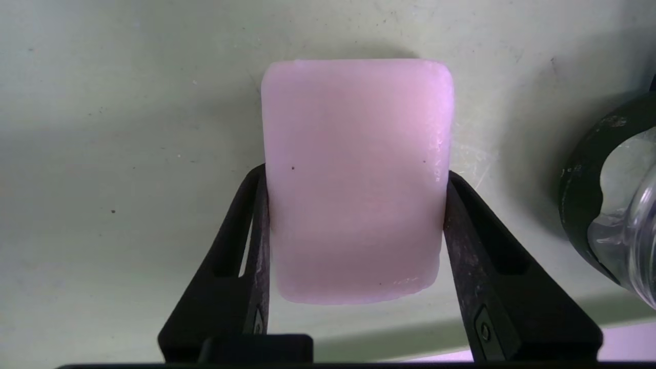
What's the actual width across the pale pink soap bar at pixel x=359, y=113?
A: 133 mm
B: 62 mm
B: 62 mm
